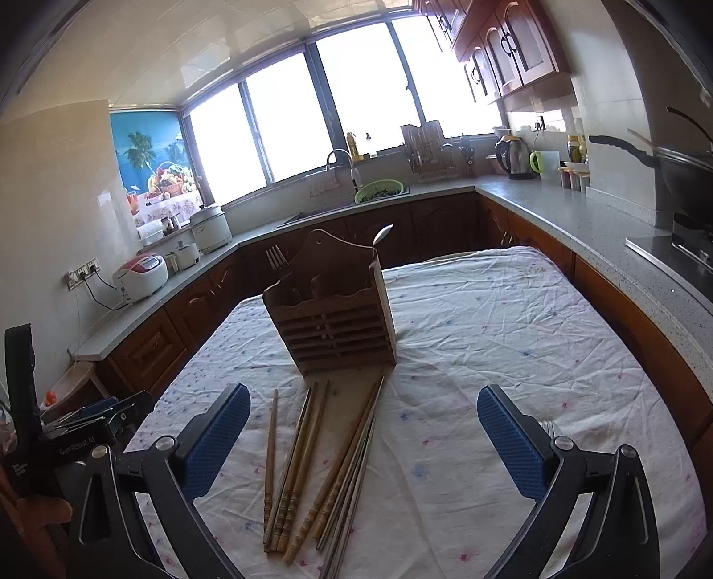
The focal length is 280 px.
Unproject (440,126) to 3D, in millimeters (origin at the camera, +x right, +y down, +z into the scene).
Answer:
(518, -1189, 1488)

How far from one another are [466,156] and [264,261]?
1.43 metres

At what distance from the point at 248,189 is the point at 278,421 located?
236.5cm

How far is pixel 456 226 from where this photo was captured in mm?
1346

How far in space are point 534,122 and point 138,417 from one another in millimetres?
2020

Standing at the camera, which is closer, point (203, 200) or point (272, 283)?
point (272, 283)

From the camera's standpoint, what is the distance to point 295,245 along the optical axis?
60.91 inches

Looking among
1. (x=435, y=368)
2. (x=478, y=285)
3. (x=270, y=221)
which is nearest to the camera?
(x=435, y=368)

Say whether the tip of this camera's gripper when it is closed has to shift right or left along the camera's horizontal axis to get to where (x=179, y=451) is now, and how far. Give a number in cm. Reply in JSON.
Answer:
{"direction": "left", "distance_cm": 5.6}

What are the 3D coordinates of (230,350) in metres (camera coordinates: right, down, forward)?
(-0.270, 0.092, 0.511)

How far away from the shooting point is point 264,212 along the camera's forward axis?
2049 millimetres

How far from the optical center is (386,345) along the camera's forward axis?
35.3 centimetres

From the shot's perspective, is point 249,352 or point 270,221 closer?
point 249,352

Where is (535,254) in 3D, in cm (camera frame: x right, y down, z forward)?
(38.7, -11.4, 51.8)

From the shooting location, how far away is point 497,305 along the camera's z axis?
40.8 centimetres

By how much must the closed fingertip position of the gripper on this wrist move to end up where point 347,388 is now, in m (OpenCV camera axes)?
(-0.021, 0.071, 0.218)

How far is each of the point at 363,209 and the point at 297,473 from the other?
1330mm

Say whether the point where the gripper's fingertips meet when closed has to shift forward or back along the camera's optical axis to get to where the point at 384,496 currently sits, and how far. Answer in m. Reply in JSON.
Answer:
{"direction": "forward", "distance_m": 0.076}

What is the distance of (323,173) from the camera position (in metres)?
1.82

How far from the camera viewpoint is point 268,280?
66.33 inches

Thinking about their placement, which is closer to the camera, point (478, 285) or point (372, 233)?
point (478, 285)

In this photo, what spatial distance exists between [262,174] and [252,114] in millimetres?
581

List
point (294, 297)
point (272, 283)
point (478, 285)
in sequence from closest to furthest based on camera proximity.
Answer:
point (294, 297) < point (478, 285) < point (272, 283)

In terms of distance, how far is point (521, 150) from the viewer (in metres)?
1.11

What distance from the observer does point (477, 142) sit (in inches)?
58.20

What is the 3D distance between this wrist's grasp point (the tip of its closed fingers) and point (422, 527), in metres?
0.16

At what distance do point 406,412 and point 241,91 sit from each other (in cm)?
266.1
